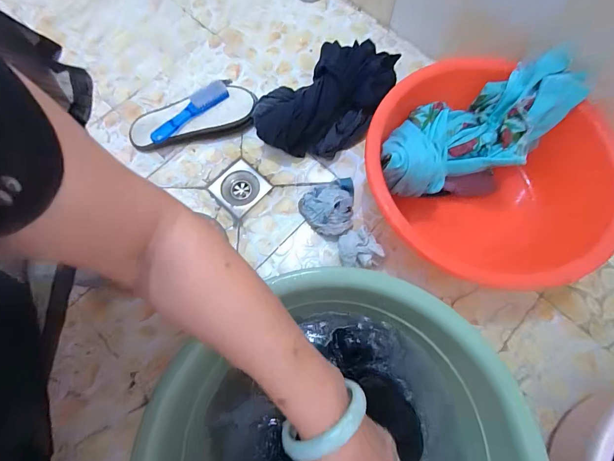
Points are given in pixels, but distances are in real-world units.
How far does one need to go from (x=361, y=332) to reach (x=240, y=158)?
414 mm

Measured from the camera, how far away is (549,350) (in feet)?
1.720

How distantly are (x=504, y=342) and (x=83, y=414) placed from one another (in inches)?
27.60

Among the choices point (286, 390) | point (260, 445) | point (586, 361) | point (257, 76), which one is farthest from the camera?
point (257, 76)

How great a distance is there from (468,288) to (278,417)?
1.264 feet

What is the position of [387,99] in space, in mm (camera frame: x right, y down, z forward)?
(135, -221, 534)

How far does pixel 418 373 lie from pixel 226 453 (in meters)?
0.281

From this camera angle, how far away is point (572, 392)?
0.498 m

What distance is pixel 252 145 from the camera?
66.0 centimetres

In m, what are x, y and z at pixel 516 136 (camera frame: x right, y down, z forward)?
(0.347, -0.155, 0.524)

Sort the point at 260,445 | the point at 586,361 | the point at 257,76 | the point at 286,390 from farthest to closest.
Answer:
the point at 257,76
the point at 586,361
the point at 260,445
the point at 286,390

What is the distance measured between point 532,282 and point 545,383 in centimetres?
19.3

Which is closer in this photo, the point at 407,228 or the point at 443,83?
the point at 407,228

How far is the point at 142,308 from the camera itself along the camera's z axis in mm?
556

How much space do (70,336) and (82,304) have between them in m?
0.055

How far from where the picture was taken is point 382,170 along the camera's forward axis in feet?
1.668

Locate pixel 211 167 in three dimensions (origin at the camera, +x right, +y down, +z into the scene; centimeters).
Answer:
(-19.3, -12.7, 64.7)

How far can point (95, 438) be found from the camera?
0.510 meters

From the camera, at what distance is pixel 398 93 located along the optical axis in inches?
21.41

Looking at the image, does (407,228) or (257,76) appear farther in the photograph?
(257,76)

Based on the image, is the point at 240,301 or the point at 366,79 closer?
the point at 240,301

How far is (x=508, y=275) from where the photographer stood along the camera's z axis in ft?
1.448

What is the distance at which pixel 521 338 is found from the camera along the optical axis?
53.5 centimetres
